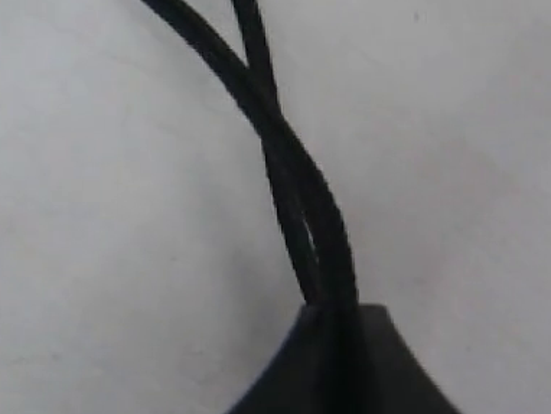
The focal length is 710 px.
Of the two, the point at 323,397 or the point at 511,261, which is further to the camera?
the point at 511,261

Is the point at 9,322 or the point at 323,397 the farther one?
the point at 9,322

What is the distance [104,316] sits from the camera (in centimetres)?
19.7

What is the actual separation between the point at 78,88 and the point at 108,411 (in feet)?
0.286

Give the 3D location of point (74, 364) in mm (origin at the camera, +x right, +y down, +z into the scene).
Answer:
(-53, 42, 197)

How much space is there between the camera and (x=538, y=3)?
0.207m

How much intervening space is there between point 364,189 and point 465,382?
0.066 m

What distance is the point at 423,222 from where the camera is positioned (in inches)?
8.17

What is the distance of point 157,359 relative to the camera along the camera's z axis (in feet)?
0.656

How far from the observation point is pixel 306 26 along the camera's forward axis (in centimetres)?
19.8

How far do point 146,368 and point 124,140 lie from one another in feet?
0.205

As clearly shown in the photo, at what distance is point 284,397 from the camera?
0.086 metres

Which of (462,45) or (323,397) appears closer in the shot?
(323,397)

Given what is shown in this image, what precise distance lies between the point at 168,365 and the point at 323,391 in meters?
0.119

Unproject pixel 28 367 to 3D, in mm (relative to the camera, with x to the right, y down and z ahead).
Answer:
(-65, 42, 195)

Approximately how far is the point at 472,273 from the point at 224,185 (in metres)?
0.079

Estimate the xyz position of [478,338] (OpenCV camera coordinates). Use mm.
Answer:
(61, 40, 213)

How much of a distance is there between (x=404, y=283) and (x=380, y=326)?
0.337 feet

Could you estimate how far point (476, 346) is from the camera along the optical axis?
8.38 inches

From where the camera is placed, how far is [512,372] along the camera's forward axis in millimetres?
215

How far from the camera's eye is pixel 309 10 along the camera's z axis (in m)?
0.198
